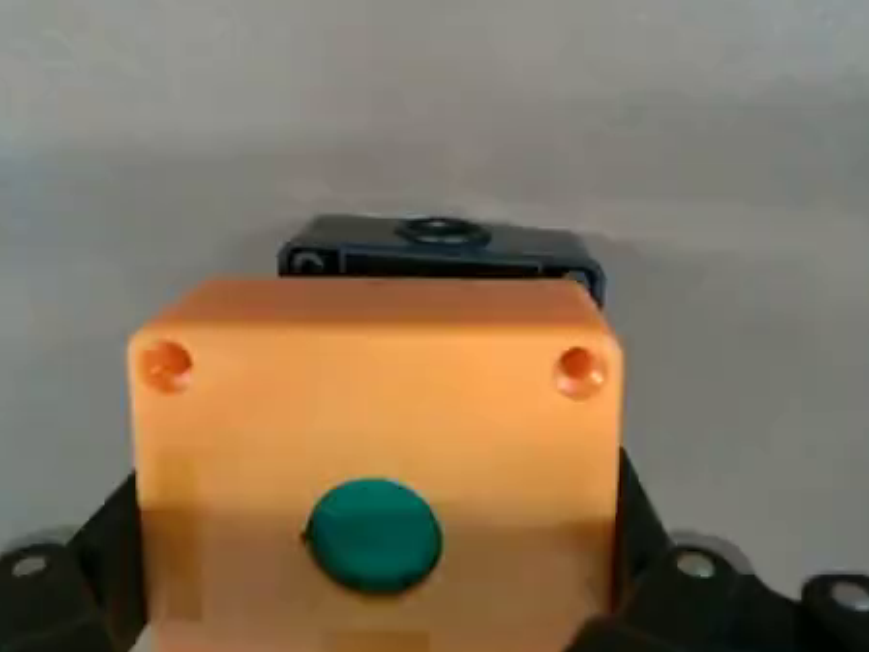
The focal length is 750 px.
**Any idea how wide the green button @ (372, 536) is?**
0.020 m

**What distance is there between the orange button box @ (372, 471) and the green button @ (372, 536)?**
0.011 m

